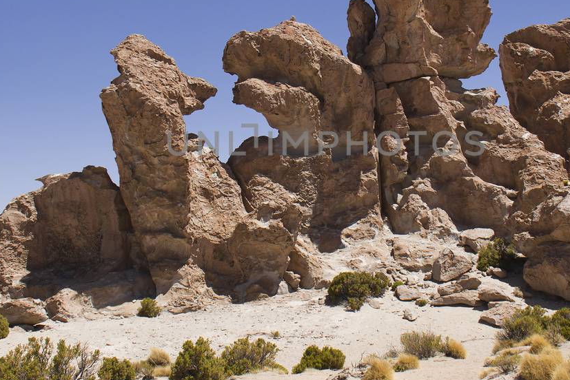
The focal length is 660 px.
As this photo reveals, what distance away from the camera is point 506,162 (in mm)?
25443

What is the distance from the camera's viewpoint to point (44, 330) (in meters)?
16.9

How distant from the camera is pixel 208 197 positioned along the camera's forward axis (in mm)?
20372

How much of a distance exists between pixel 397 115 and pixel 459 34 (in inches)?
200

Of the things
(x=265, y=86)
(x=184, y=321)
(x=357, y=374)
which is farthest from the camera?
(x=265, y=86)

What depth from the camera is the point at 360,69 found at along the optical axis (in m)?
24.1

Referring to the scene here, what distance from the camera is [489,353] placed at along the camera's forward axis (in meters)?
14.6

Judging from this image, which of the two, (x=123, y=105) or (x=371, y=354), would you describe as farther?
(x=123, y=105)

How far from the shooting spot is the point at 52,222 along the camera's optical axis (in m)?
20.2

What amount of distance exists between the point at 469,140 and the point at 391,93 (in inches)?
152

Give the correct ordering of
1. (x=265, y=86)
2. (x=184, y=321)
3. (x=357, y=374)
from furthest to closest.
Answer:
1. (x=265, y=86)
2. (x=184, y=321)
3. (x=357, y=374)

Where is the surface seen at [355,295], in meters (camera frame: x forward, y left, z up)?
(18.65, -1.99, -2.95)

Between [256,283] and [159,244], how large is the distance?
3.02 metres

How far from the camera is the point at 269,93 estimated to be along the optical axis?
21.6m

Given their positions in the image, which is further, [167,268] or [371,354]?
[167,268]

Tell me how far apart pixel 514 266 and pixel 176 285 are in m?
10.2

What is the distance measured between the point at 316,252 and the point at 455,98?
9.77 meters

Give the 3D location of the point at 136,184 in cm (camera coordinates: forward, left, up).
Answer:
(1944, 431, 18)

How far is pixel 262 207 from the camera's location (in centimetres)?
2102

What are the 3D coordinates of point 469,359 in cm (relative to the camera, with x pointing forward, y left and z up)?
(1421, -396, -363)

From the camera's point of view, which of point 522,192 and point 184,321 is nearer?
point 184,321

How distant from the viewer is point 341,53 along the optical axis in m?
24.0

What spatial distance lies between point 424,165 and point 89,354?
14243 mm
